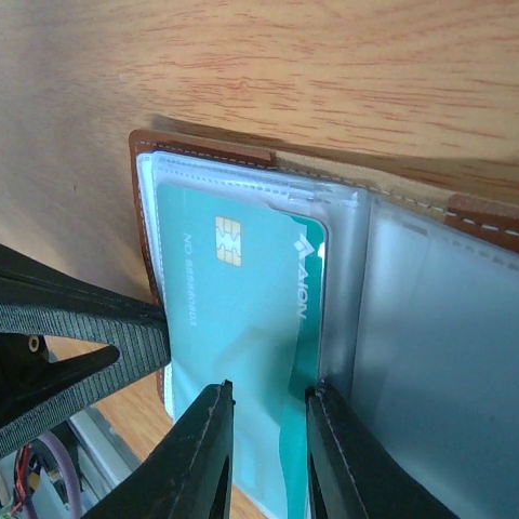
If something is placed just left of the wallet seen at x=466, y=340 in the picture, is it on the side of the wallet seen at x=466, y=340 that faces the teal credit card seen at x=242, y=262?
a: yes
b: no
=> a
If the teal credit card seen at x=242, y=262 drifted to the right in the image, would it gain clearance from the wallet seen at x=466, y=340?
a: yes
b: no
=> b
Ranked by vertical place in the image, with rank 1 nearest the top edge, which of the wallet seen at x=466, y=340 or the teal credit card seen at x=242, y=262 has the lower-numbered rank?
a: the wallet
b: the teal credit card
=> b
